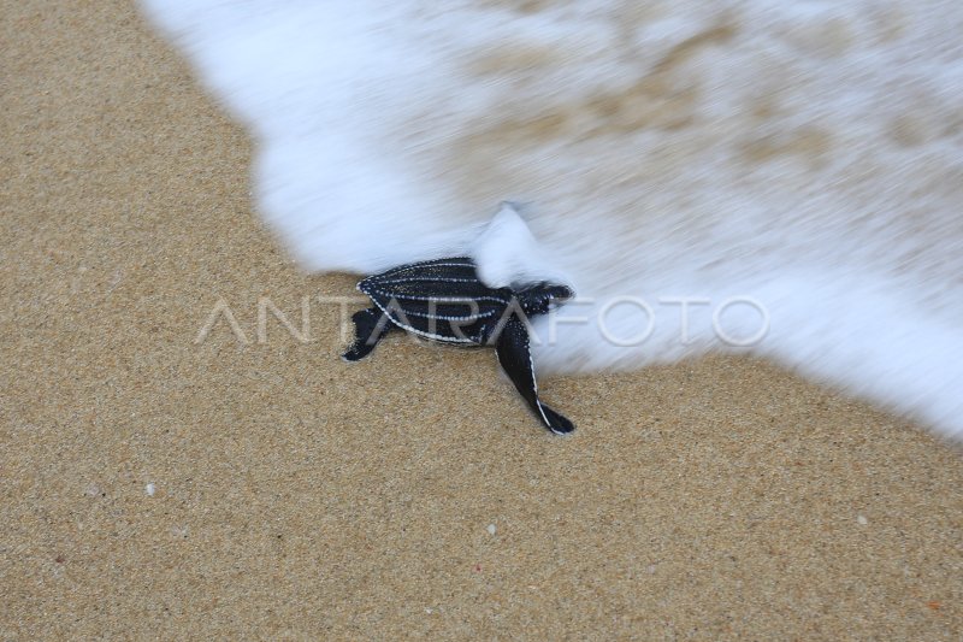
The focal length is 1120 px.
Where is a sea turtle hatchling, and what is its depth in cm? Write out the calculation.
Pixel: (459, 317)
Opposite edges: (358, 286), (574, 428)
Span in pixels = sqrt((574 - 358)^2 + (428 - 286)^2) = 258 px
Physical span ≈ 9.7 cm
Depth = focal length * physical span / span in pixels = 1120 * 9.7 / 258 = 42.1 cm
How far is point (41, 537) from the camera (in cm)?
39.4
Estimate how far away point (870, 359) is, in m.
0.424
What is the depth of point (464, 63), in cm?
51.3
